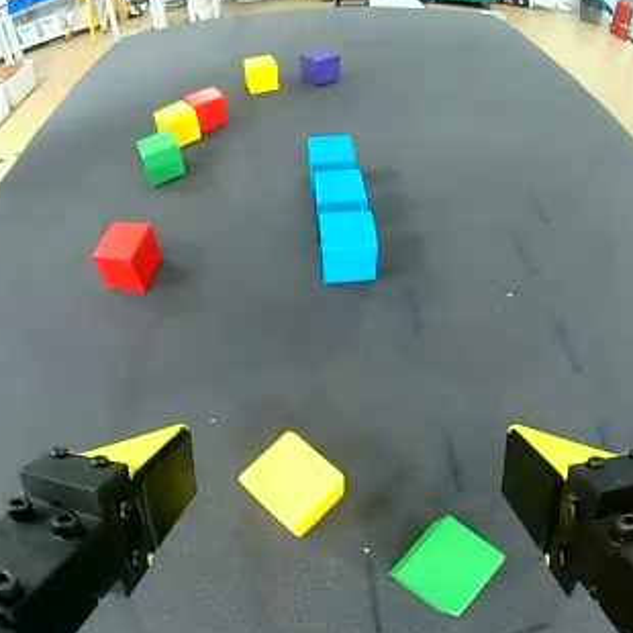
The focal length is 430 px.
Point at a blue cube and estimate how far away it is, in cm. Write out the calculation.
Location: (348, 235)
Edges: (347, 210), (351, 282)
Apparent size = √((351 − 347)² + (282 − 210)²) = 72 px
Real size ≈ 4.0 cm
Depth = focal length × real size / apparent size = 430 × 4.0 / 72 = 23.9 cm
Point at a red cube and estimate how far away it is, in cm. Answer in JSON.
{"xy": [127, 256], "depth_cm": 22.0}
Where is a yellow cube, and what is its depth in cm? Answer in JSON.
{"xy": [290, 478], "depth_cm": 14.9}
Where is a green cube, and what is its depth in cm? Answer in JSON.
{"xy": [448, 566], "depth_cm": 12.8}
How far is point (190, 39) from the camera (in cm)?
53.8
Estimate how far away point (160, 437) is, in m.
0.089
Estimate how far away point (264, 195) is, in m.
0.300
